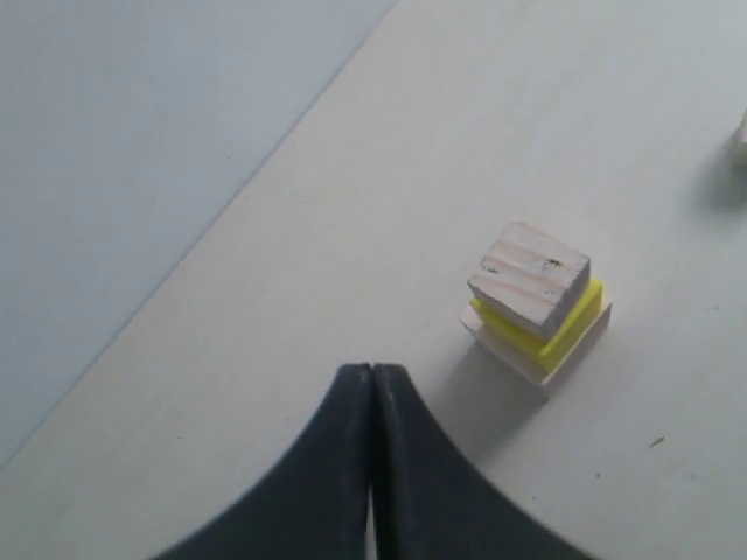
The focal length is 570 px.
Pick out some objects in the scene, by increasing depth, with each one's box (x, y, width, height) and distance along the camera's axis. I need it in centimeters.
wooden block: [468, 223, 123, 119], 32.7 cm
yellow block: [470, 278, 133, 94], 37.1 cm
wooden block: [460, 302, 152, 95], 42.2 cm
wooden block: [733, 113, 14, 53], 46.7 cm

